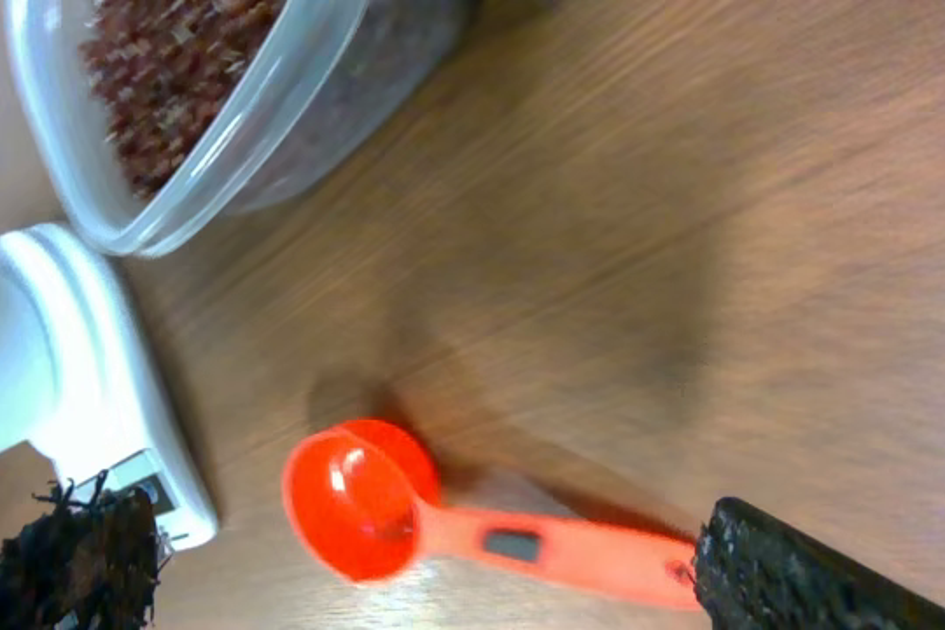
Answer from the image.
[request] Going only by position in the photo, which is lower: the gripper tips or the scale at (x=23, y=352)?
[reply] the gripper tips
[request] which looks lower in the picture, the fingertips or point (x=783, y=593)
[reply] point (x=783, y=593)
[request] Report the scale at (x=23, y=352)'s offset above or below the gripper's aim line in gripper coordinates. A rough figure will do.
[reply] 3 inches down
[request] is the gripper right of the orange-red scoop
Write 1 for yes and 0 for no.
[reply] 1
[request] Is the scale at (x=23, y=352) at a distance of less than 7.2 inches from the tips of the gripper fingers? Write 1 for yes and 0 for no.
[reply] 0
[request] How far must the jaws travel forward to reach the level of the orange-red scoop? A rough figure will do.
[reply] about 4 inches
